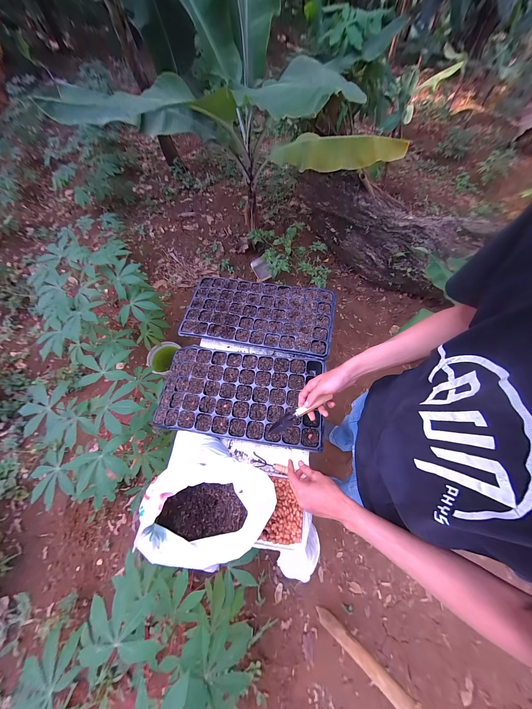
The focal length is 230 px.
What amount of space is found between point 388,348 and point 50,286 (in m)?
1.268

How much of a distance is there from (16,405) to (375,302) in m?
2.626

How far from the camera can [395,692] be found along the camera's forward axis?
73.4 centimetres

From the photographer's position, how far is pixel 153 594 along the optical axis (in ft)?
2.277

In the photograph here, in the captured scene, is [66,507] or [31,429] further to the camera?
[66,507]

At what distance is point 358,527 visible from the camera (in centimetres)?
39.1

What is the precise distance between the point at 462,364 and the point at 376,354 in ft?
0.616

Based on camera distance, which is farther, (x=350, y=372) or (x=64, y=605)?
(x=64, y=605)

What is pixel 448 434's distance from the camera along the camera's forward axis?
27.3cm

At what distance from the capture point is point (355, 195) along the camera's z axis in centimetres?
177.5

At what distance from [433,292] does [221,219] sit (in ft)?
6.448

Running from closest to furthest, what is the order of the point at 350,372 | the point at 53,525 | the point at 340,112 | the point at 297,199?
1. the point at 350,372
2. the point at 53,525
3. the point at 340,112
4. the point at 297,199

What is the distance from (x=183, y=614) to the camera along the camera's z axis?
65.9cm

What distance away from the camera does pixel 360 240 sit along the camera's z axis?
1860mm

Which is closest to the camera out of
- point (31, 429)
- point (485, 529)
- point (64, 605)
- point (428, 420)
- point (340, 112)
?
point (485, 529)

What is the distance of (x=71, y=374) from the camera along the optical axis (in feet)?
4.701

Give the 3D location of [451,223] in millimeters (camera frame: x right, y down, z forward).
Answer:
(1307, -922, 1591)

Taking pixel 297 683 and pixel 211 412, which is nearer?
pixel 211 412

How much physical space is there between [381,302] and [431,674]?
2049 millimetres

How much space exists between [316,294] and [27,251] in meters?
2.500

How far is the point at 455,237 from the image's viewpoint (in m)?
1.591

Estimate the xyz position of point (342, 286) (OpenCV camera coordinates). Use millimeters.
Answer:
(685, -606, 2016)

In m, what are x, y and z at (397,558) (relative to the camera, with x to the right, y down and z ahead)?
(0.198, 0.306, 0.338)
